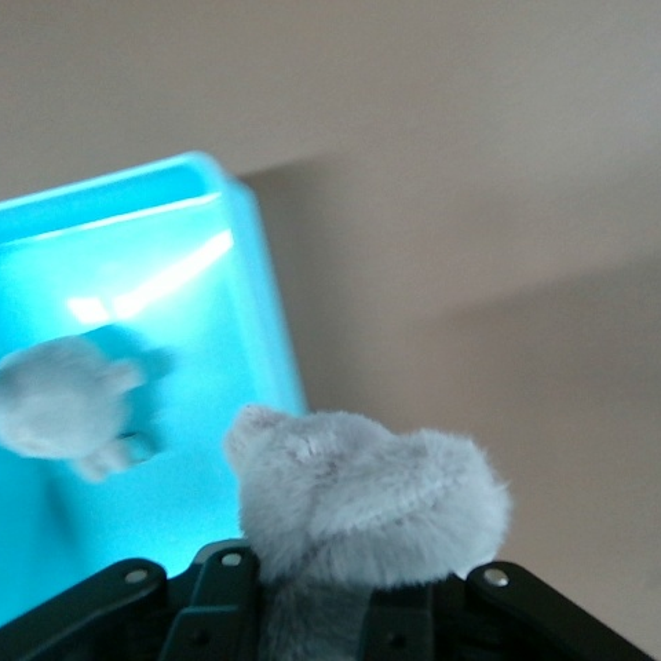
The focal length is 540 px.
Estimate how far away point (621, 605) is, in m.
0.424
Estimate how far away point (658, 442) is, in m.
0.393
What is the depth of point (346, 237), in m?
0.372
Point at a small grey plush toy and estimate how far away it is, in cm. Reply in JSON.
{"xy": [360, 504], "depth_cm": 11.5}
